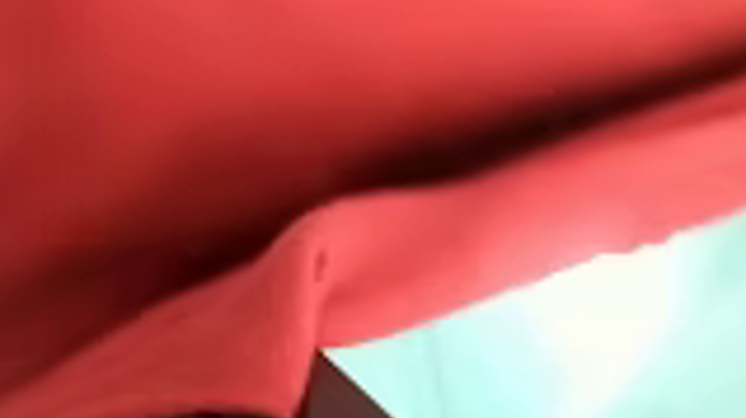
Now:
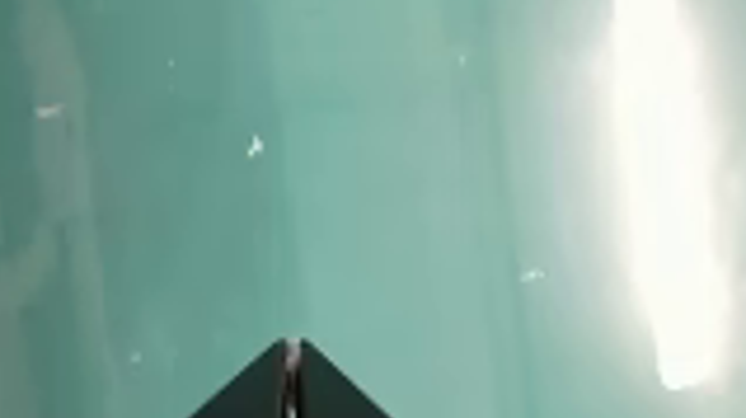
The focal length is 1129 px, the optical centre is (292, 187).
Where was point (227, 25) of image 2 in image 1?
out of view
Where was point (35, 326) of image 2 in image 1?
out of view
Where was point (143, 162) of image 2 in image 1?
out of view
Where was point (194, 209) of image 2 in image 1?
out of view
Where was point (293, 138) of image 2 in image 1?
out of view
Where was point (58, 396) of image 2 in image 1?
out of view
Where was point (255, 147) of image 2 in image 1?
out of view
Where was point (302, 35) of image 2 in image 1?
out of view
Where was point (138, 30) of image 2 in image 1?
out of view
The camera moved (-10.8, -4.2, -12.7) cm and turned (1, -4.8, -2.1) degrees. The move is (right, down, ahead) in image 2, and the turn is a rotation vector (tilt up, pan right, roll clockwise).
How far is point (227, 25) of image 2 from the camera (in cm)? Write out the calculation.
In image 1: out of view, so can't triangulate
Depth by eye ≈ 40.0 cm
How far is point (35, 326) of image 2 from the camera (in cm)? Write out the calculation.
In image 1: out of view, so can't triangulate
Depth by eye ≈ 38.2 cm
